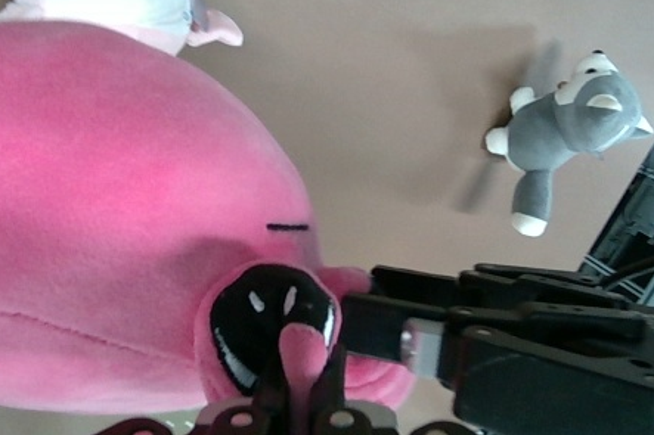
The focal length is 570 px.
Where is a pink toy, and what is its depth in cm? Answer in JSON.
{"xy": [92, 230], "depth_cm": 17.2}
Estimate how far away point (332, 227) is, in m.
0.755
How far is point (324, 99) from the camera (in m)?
0.653
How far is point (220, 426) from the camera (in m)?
0.116
